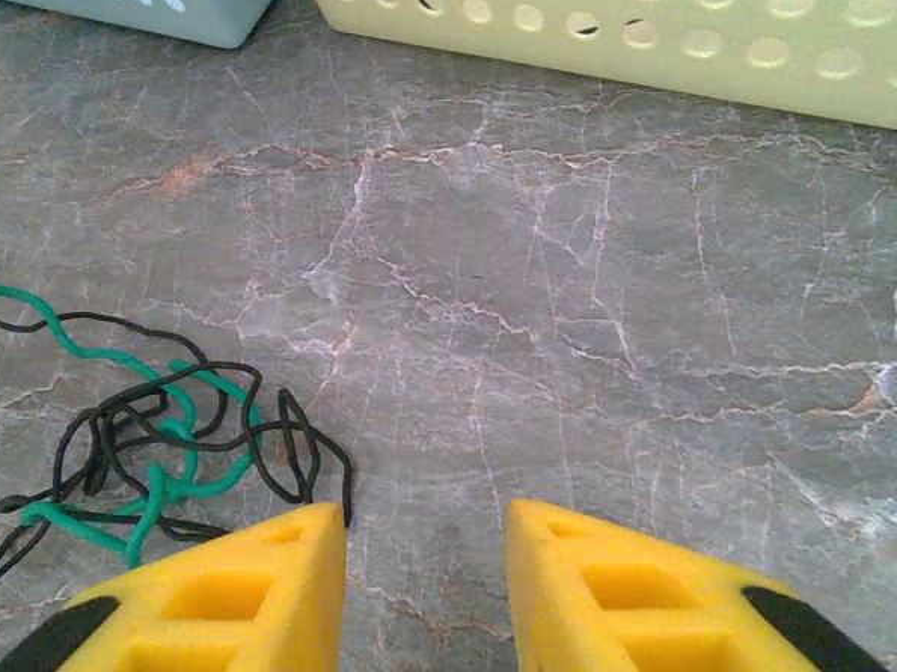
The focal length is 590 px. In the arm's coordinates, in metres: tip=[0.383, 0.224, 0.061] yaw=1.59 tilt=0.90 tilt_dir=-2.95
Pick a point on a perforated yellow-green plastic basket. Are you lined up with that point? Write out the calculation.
Perforated yellow-green plastic basket: at (774, 27)
Going straight down, the gripper lands at: (464, 540)
Error right in the picture: about 0.078 m
Error up in the picture: about 0.102 m
Picture right, in the arm's axes = (cos(yaw), sin(yaw)) = (cos(1.59), sin(1.59)) = (-0.019, 1.000)
Picture up, in the arm's axes = (-sin(yaw), cos(yaw)) = (-1.000, -0.019)
Move = error right * picture right + error up * picture up = 0.078 * (-0.019, 1.000) + 0.102 * (-1.000, -0.019) = (-0.103, 0.076) m
Target = tip + move = (0.383, 0.224) + (-0.103, 0.076) = (0.280, 0.300) m
Distance to move = sqrt((-0.103)^2 + 0.076^2) = 0.128 m
Lined up (within 0.02 m)? 0.128 >= 0.02, so no
